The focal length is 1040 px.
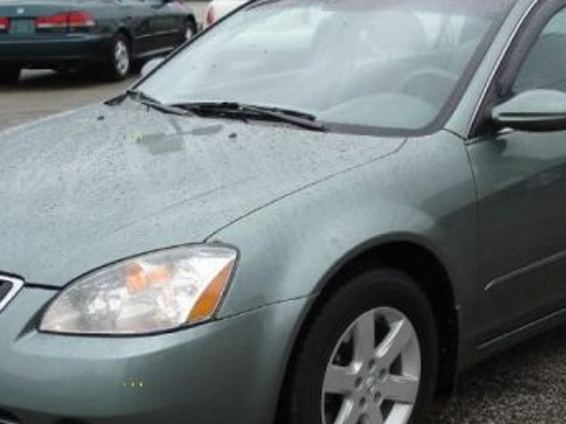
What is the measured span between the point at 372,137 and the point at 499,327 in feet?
2.63

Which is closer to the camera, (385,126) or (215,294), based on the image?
(215,294)

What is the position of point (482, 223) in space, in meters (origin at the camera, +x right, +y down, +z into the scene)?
(0.65, 0.04, 3.36)

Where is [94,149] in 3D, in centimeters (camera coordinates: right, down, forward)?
(-63, -21, 353)

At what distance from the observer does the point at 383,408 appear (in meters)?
3.19

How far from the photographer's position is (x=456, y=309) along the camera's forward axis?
10.9ft

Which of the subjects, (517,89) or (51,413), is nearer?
(51,413)

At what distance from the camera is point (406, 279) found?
313 centimetres

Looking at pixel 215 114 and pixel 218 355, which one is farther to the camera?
pixel 215 114

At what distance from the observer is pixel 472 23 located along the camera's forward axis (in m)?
3.80

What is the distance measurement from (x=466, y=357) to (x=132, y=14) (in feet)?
37.0

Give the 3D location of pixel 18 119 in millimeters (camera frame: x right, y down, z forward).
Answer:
(-2726, -956, 10827)

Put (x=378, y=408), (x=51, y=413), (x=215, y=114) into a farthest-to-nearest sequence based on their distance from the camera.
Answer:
(x=215, y=114) > (x=378, y=408) > (x=51, y=413)

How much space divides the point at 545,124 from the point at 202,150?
44.2 inches

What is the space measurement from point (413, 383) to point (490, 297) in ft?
1.46

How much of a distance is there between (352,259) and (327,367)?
1.02 ft

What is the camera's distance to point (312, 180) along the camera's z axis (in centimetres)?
301

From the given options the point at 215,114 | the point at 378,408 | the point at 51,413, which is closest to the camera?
the point at 51,413

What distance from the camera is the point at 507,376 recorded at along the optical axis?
13.2 feet

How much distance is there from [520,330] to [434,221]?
2.33 feet

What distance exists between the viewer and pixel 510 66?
364cm

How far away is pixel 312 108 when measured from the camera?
12.0 feet

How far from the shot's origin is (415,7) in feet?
13.1
